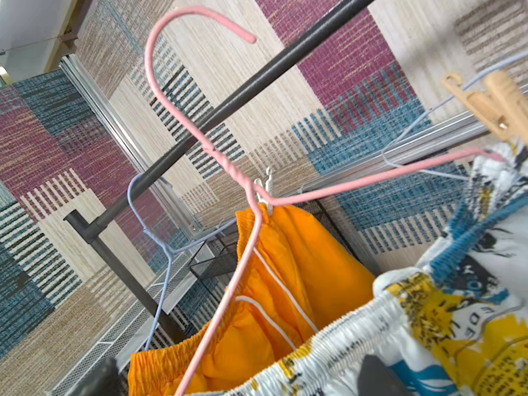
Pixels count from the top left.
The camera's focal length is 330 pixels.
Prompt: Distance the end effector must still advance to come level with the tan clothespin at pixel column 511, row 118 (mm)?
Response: 128

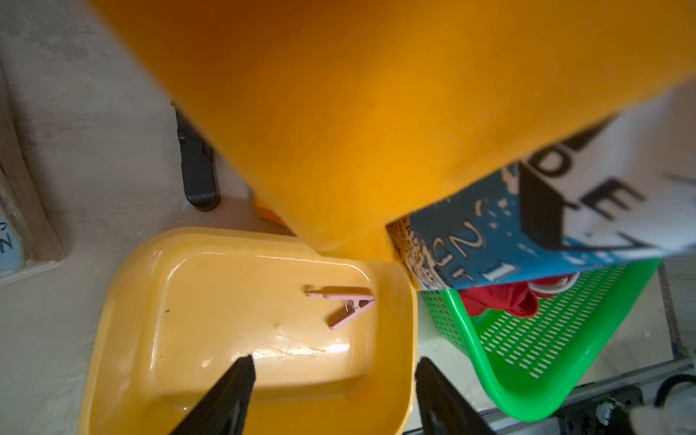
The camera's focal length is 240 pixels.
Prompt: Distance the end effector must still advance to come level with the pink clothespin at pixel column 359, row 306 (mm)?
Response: 122

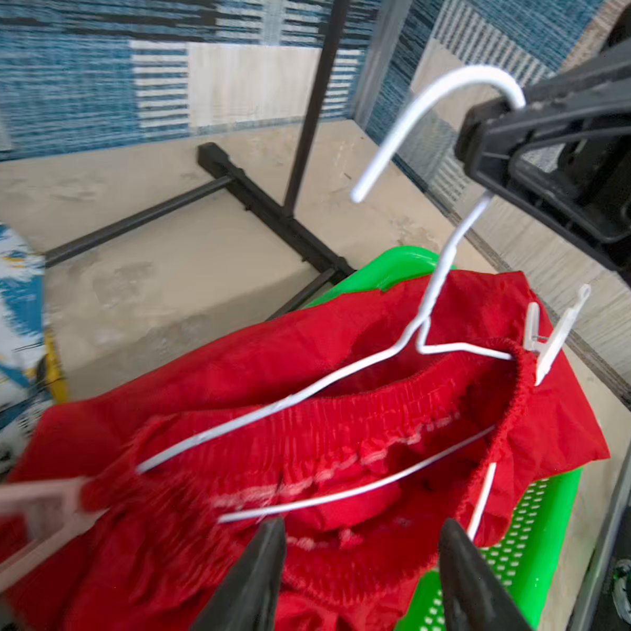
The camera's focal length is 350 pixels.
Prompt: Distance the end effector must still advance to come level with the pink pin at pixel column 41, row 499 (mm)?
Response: 40

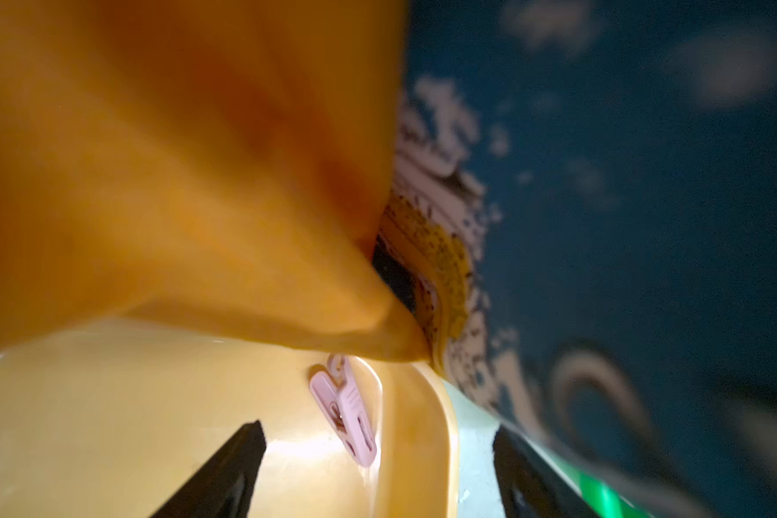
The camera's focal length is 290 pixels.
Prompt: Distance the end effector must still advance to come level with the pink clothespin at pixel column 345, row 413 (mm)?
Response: 51

